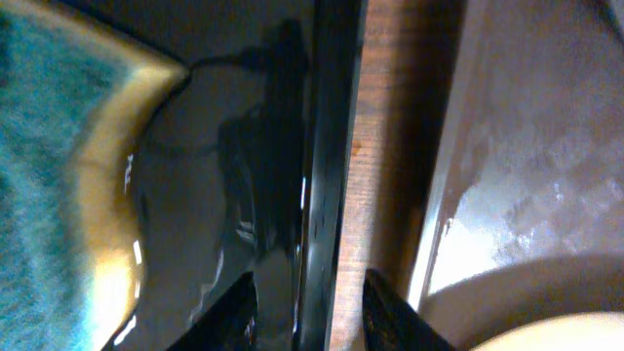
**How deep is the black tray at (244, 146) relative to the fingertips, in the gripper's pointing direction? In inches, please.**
1.0

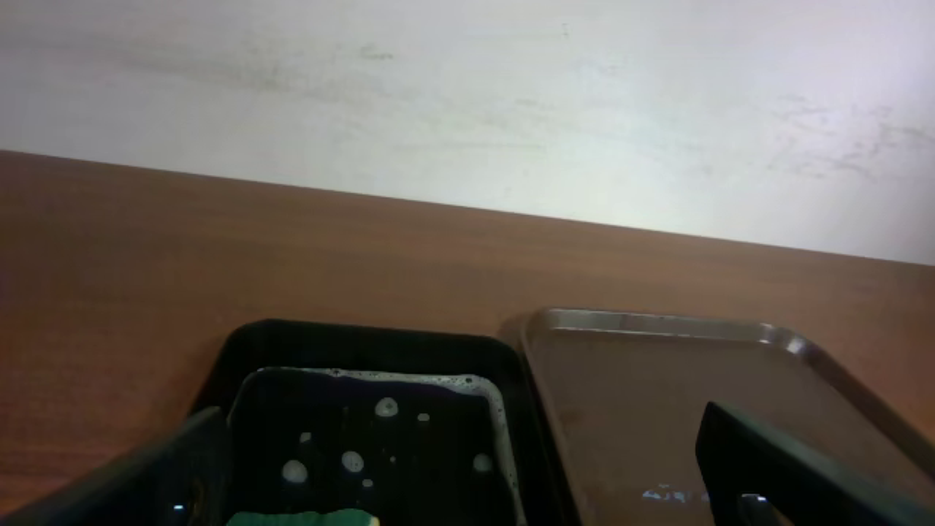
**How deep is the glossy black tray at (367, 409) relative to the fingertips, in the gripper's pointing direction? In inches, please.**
6.4

